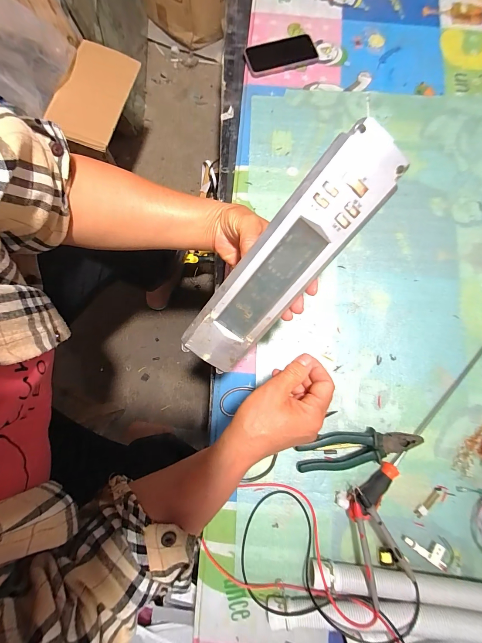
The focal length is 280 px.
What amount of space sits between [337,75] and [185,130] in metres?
0.514

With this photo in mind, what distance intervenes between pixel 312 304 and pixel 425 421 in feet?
0.885

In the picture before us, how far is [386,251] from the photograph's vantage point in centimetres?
52.8

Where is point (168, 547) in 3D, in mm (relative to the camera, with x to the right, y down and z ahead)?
(-61, 190, 238)

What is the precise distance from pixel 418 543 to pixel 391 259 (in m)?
0.462

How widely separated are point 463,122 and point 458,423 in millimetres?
603

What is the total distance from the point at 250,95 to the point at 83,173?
1.579 feet

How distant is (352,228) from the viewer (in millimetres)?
266

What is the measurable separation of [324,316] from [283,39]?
2.077 ft

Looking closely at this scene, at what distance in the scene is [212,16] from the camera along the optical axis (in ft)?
2.924

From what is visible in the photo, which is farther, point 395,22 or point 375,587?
point 395,22

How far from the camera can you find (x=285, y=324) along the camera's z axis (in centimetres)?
49.8

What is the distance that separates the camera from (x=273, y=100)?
60.1 centimetres

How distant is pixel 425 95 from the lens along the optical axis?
0.607 metres

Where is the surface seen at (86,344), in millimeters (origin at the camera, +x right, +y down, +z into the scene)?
(-428, 64, 779)

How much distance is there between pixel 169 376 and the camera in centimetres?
76.7

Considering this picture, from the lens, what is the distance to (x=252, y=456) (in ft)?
0.849

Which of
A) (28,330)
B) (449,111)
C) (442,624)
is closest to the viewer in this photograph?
(28,330)

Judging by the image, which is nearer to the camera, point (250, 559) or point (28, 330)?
point (28, 330)

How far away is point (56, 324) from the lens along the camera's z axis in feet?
0.991

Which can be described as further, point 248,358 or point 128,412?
point 128,412

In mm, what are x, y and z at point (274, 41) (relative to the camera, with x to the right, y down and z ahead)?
(75, -628, 632)

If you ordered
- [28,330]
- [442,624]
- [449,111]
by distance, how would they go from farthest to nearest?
[449,111]
[442,624]
[28,330]
